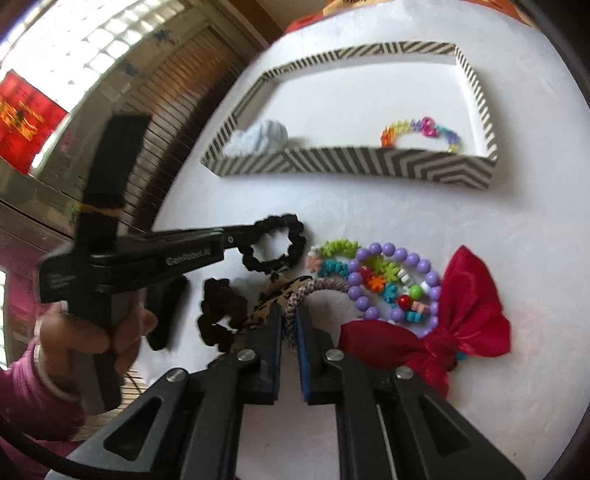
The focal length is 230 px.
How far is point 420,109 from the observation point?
0.166 m

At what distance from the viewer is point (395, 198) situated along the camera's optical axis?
0.159m

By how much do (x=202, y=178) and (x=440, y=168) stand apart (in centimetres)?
32.4

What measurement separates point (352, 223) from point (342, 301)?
0.202ft

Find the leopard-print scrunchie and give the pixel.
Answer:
(272, 301)

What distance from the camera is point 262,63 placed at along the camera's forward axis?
381 mm

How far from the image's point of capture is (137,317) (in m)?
0.125

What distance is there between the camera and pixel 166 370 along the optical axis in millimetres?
240

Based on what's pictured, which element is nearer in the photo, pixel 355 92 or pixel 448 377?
pixel 448 377

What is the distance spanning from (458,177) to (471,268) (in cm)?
7.6

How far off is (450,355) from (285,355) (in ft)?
0.394

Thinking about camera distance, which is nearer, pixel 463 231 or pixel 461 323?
pixel 461 323

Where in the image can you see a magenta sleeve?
(33, 399)

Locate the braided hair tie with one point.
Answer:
[313,289]

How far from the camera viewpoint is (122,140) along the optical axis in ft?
0.289

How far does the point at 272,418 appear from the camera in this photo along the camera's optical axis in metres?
0.149

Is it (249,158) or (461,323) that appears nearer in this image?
(461,323)

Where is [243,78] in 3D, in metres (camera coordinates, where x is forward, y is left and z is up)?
(0.425, 0.100, 0.425)

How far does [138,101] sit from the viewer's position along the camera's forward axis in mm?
356

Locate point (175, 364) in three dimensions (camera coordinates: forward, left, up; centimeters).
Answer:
(23.2, 13.6, -13.9)
